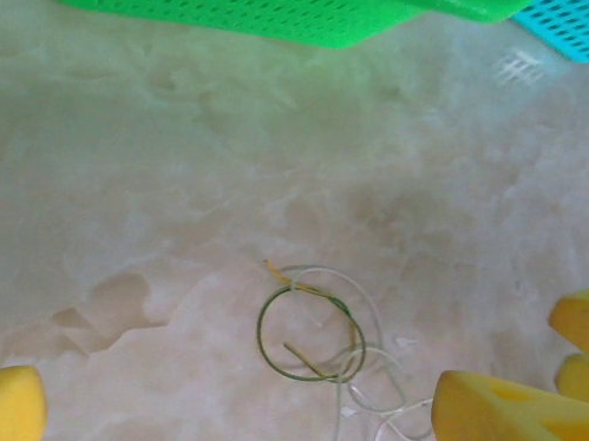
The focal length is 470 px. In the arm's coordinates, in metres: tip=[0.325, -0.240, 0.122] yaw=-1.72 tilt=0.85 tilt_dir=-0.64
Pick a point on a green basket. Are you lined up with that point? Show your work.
Green basket: at (279, 4)
Spot straight below the gripper: (111, 370)
Gap right in the image ≈ 0.048 m
Gap up in the image ≈ 0.154 m
Image right, in the arm's axes = (cos(yaw), sin(yaw)) = (cos(-1.72), sin(-1.72)) = (-0.149, -0.989)
Image up, in the arm's axes = (-sin(yaw), cos(yaw)) = (0.989, -0.149)
Move = gap right * image right + gap up * image up = 0.048 * (-0.149, -0.989) + 0.154 * (0.989, -0.149) = (0.145, -0.070) m
Target = tip + move = (0.325, -0.240) + (0.145, -0.070) = (0.470, -0.310) m
Distance to move = sqrt(0.145^2 + (-0.070)^2) = 0.161 m
Lined up (within 0.02 m)? 0.161 >= 0.02, so no
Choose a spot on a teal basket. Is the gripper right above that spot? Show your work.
Teal basket: at (575, 13)
Spot straight below the gripper: (111, 370)
Gap right in the image ≈ 0.306 m
Gap up in the image ≈ 0.248 m
Image right, in the arm's axes = (cos(yaw), sin(yaw)) = (cos(-1.72), sin(-1.72)) = (-0.149, -0.989)
Image up, in the arm's axes = (-sin(yaw), cos(yaw)) = (0.989, -0.149)
Move = gap right * image right + gap up * image up = 0.306 * (-0.149, -0.989) + 0.248 * (0.989, -0.149) = (0.200, -0.340) m
Target = tip + move = (0.325, -0.240) + (0.200, -0.340) = (0.525, -0.580) m
Distance to move = sqrt(0.200^2 + (-0.340)^2) = 0.394 m
Lined up (within 0.02 m)? 0.394 >= 0.02, so no
